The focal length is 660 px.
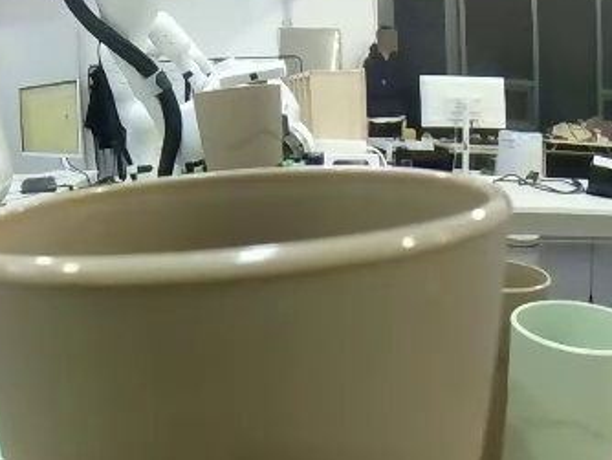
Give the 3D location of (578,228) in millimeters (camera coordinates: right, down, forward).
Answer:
(778, -22, 1775)

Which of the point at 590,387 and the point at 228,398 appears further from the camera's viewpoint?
the point at 590,387

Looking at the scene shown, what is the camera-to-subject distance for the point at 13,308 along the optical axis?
2.29 inches

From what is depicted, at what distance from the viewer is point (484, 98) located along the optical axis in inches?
210.94

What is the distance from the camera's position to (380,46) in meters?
5.751

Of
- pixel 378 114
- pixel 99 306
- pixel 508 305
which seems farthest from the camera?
pixel 378 114

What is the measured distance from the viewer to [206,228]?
11.7cm

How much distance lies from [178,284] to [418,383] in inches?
1.06

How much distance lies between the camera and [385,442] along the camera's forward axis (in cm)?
6.4

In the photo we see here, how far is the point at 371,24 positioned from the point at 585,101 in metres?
2.320

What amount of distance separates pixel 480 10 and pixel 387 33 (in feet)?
3.420

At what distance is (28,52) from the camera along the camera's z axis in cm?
516.8

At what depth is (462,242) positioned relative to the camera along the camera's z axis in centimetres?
6.5

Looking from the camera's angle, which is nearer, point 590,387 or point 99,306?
point 99,306

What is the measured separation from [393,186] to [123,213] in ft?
0.149

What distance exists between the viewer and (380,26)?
5.889 meters

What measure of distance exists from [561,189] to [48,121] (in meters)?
2.361

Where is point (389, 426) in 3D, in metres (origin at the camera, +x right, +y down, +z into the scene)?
(0.009, 0.020, 0.064)

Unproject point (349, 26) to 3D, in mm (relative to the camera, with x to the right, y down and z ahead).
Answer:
(427, -1862, 5839)

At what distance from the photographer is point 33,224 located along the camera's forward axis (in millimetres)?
94

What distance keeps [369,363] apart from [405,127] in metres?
5.841

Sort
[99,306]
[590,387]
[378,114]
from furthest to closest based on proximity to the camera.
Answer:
[378,114], [590,387], [99,306]

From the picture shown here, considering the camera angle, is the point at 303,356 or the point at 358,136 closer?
the point at 303,356
